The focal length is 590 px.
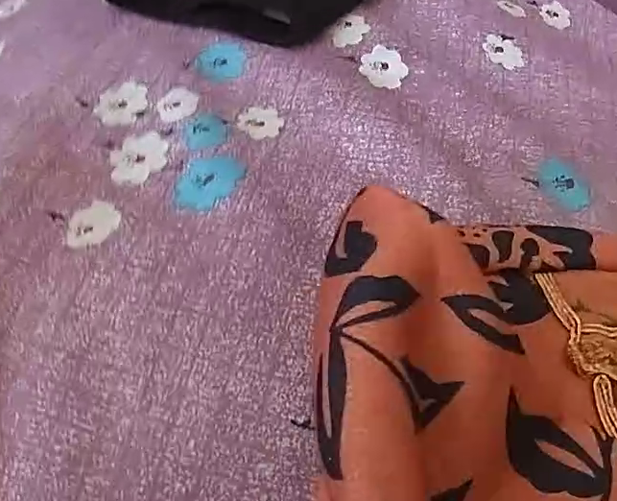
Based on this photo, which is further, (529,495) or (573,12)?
(573,12)

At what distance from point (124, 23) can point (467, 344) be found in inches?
9.35

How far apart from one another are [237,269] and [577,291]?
10.3 centimetres

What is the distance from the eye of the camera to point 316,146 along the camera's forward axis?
0.725 feet

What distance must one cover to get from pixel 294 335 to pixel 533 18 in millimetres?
233

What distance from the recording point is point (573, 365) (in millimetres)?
153

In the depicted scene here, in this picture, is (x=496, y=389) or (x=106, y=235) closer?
(x=496, y=389)

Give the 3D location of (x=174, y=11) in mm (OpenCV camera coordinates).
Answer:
(-68, -120, 272)

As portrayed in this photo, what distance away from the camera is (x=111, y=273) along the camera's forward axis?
17.7cm

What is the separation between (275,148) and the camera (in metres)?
0.218

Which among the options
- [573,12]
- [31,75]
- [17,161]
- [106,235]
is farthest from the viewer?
[573,12]

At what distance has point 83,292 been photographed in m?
0.173

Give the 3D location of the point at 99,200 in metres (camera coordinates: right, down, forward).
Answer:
(-0.073, -0.020, 0.198)

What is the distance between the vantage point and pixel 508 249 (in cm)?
17.0

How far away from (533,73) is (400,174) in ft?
0.350

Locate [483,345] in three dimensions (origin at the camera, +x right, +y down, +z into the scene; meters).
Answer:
(0.041, 0.022, 0.133)

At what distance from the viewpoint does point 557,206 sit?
8.15 inches

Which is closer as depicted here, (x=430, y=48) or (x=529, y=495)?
(x=529, y=495)

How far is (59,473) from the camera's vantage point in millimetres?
134

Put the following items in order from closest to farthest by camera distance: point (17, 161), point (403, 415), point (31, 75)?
point (403, 415) < point (17, 161) < point (31, 75)

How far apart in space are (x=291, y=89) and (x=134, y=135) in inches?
2.62

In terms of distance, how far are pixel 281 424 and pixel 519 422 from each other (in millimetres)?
61

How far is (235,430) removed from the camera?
0.477 ft
